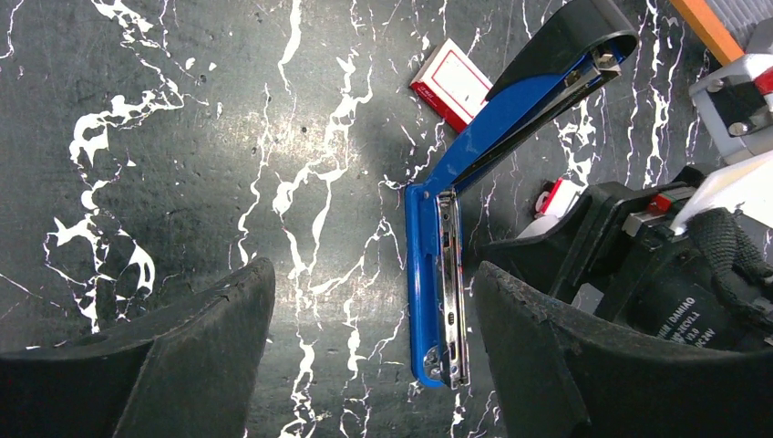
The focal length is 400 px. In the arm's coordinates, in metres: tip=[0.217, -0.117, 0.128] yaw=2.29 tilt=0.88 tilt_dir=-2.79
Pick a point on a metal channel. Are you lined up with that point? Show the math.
Metal channel: pixel (455, 360)
Spot straight below the gripper: (304, 238)
Error right in the image ≈ 0.097 m
Error up in the image ≈ -0.086 m
Image right, in the arm's axes = (cos(yaw), sin(yaw)) = (cos(2.29), sin(2.29)) = (-0.659, 0.752)
Image up, in the arm's axes = (-sin(yaw), cos(yaw)) = (-0.752, -0.659)
Move = error right × image right + error up × image up = 0.097 × (-0.659, 0.752) + (-0.086) × (-0.752, -0.659) = (0.001, 0.130) m
Goal = tip + move = (0.217, -0.117) + (0.001, 0.130) = (0.218, 0.013) m
Length of the move = √(0.001² + 0.130²) = 0.130 m
Lined up (within 0.02 m)? 0.130 ≥ 0.02, so no
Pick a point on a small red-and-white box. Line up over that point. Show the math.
Small red-and-white box: pixel (452, 86)
Spot straight below the gripper: (304, 238)
Error right in the image ≈ 0.100 m
Error up in the image ≈ 0.102 m
Image right, in the arm's axes = (cos(yaw), sin(yaw)) = (cos(2.29), sin(2.29)) = (-0.659, 0.752)
Image up, in the arm's axes = (-sin(yaw), cos(yaw)) = (-0.752, -0.659)
Move = error right × image right + error up × image up = 0.100 × (-0.659, 0.752) + 0.102 × (-0.752, -0.659) = (-0.143, 0.008) m
Goal = tip + move = (0.217, -0.117) + (-0.143, 0.008) = (0.074, -0.109) m
Length of the move = √((-0.143)² + 0.008²) = 0.143 m
Lined up before the move (within 0.02 m)? 0.143 ≥ 0.02, so no
